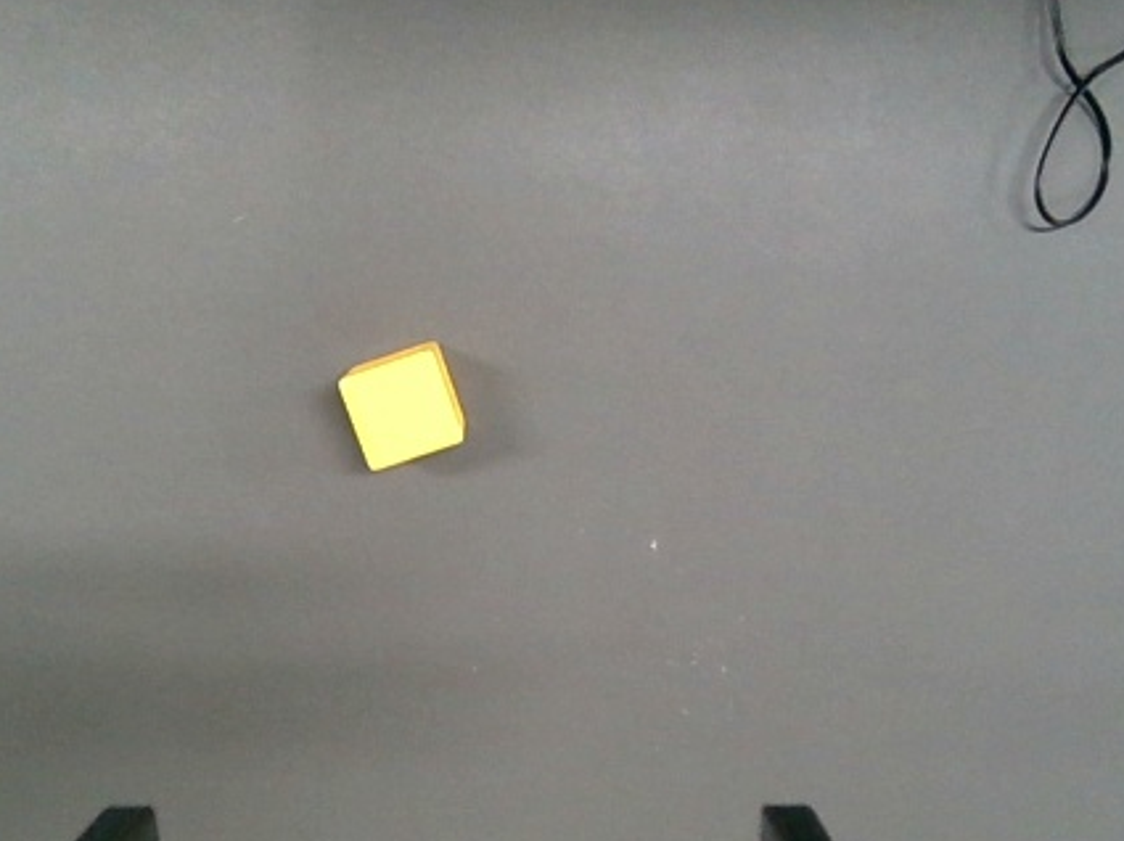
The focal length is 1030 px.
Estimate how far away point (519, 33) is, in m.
0.524
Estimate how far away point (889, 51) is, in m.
0.531
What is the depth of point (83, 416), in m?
0.558
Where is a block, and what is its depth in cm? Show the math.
Location: (403, 398)
Opposite edges: (353, 423), (454, 389)
Span in pixels = √((454 - 353)² + (423 - 389)²) = 107 px
Real span ≈ 5.3 cm
Distance = focal length · real span / span in pixels = 1030 · 5.3 / 107 = 51.0 cm
